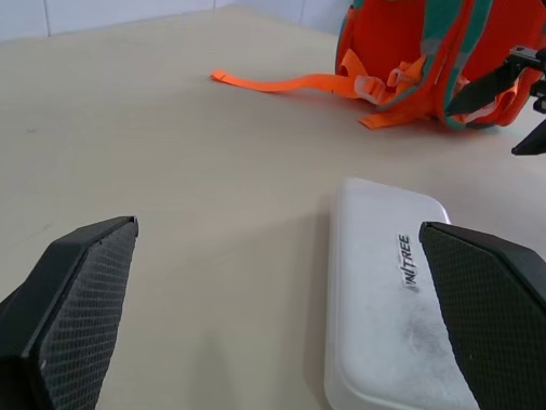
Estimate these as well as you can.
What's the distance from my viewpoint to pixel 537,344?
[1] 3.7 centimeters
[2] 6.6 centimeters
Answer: 2
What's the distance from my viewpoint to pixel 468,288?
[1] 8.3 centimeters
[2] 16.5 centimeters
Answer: 1
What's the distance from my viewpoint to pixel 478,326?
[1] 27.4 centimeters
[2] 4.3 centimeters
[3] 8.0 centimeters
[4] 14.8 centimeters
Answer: 3
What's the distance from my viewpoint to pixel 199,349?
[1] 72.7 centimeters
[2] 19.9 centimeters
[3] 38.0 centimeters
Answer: 2
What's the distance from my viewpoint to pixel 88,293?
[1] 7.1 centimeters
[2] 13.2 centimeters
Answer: 1
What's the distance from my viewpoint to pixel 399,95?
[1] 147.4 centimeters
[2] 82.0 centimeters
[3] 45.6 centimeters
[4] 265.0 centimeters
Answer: 3
